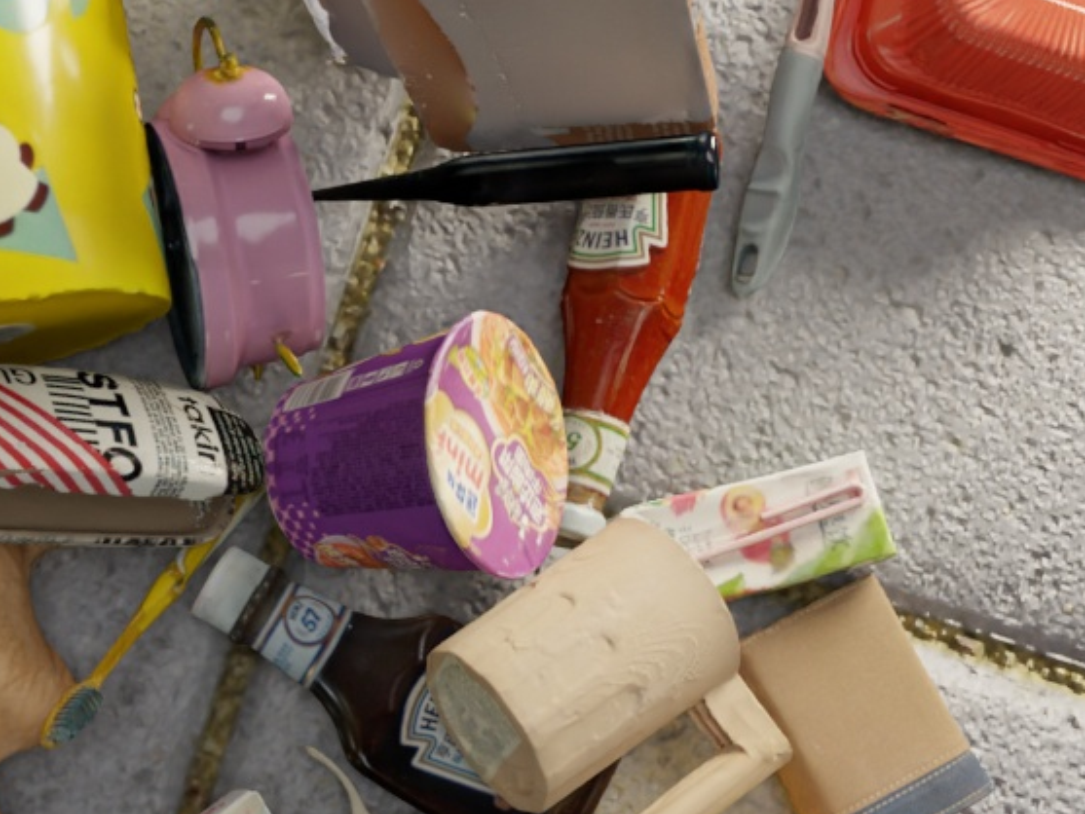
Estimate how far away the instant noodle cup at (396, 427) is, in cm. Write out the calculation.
Edge pixels: (262, 450), (568, 450)
Actual span ≈ 13.0 cm
Span in pixels = 568 - 262 = 306 px
Focal length ≈ 1790 px
Depth = focal length * actual span / span in pixels = 1790 * 13.0 / 306 = 76.0 cm
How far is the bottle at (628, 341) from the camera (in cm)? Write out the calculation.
Edge pixels: (647, 194), (575, 543)
Actual span ≈ 16.2 cm
Span in pixels = sqrt((647 - 575)^2 + (543 - 194)^2) = 356 px
Depth = focal length * actual span / span in pixels = 1790 * 16.2 / 356 = 81.5 cm
